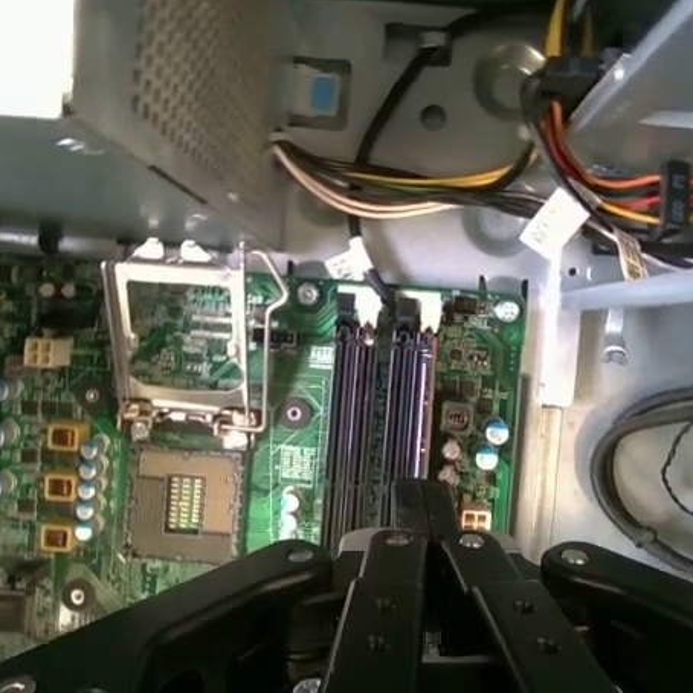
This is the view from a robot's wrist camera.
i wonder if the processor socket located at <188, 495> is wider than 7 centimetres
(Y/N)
N
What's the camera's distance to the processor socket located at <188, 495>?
220 millimetres
